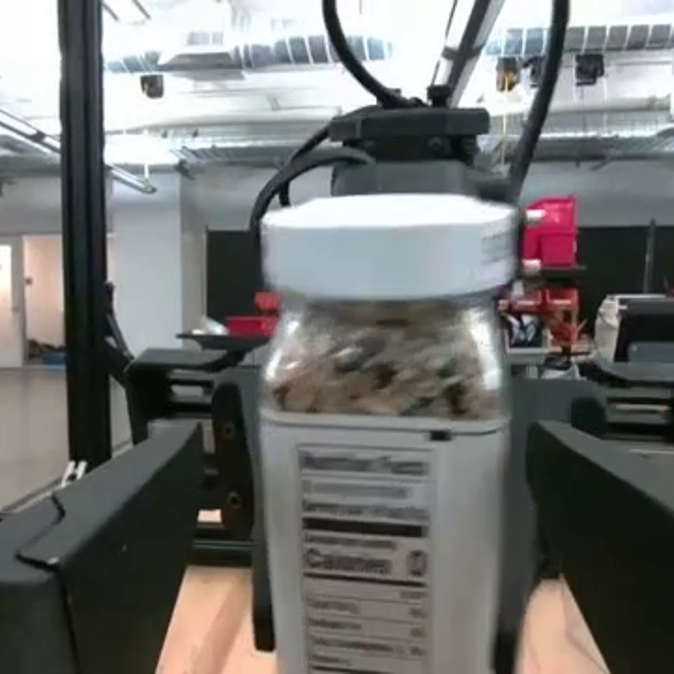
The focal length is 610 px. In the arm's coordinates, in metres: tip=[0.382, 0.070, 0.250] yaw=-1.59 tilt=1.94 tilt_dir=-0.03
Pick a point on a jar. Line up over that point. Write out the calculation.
Jar: pixel (388, 440)
Where the gripper would land: (364, 555)
Error right in the picture ~ 0.004 m
Error up in the picture ~ -0.009 m (measured parallel to the ground, though from here the point appears above the landing spot)
Picture right, in the arm's axes = (cos(yaw), sin(yaw)) = (cos(-1.59), sin(-1.59)) = (-0.019, -1.000)
Picture up, in the arm's axes = (-sin(yaw), cos(yaw)) = (1.000, -0.019)
Move = error right * picture right + error up * picture up = 0.004 * (-0.019, -1.000) + (-0.009) * (1.000, -0.019) = (-0.009, -0.004) m
Target = tip + move = (0.382, 0.070) + (-0.009, -0.004) = (0.373, 0.066) m
Length of the move = sqrt((-0.009)**2 + (-0.004)**2) = 0.010 m
Already lined up (within 0.02 m)? 0.010 < 0.02, so yes
